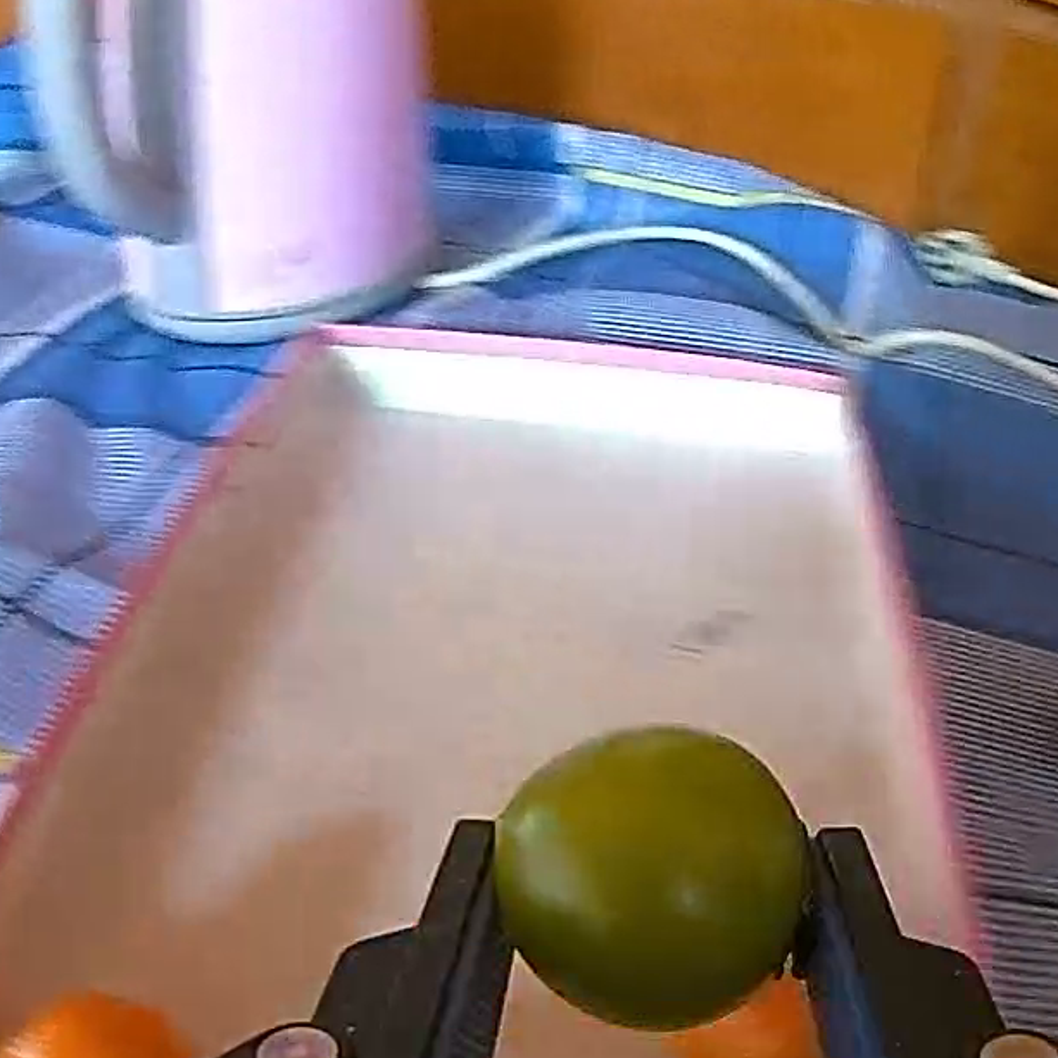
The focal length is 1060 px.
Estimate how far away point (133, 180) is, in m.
0.331
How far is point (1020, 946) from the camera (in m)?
0.215
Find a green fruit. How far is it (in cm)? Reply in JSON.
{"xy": [654, 875], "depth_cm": 9.8}
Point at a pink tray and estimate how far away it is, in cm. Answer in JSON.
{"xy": [594, 392], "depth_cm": 35.9}
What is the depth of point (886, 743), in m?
0.246
